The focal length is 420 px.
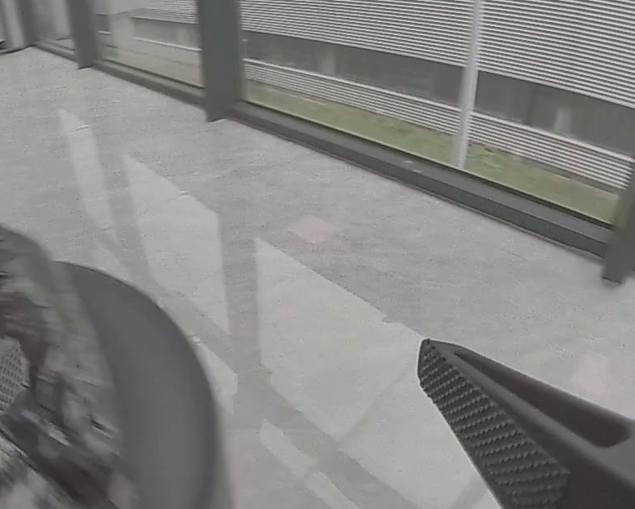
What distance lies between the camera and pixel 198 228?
1.126 m

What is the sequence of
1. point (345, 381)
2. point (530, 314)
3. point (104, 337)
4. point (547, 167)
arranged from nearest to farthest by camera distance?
point (104, 337) → point (345, 381) → point (530, 314) → point (547, 167)

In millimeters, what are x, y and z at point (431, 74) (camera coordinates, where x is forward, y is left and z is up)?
(1154, -346, 493)

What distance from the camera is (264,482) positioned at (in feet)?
2.106

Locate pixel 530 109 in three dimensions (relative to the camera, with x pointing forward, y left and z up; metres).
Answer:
(1.042, -0.570, 0.342)

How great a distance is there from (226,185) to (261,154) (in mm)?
237

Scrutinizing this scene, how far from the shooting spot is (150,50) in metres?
1.906

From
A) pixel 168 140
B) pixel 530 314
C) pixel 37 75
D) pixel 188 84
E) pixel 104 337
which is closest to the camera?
pixel 104 337

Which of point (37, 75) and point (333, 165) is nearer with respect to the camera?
point (333, 165)

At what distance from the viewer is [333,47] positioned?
1.298 metres

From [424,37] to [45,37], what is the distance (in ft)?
10.722

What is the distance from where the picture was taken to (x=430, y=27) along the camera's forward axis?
1.072 meters

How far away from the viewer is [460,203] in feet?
4.122

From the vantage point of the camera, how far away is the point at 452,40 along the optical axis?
1.058m

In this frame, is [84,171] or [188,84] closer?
[84,171]

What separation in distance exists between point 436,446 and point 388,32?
3.453 feet

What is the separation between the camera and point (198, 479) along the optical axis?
206 mm

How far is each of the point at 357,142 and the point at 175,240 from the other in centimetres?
71.4

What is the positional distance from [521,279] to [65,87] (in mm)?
2416

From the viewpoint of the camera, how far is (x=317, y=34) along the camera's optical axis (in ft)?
4.280

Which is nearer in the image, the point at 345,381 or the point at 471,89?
the point at 345,381

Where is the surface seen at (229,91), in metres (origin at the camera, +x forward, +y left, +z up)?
(1.627, 0.348, 0.664)

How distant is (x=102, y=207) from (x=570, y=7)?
136.4 centimetres
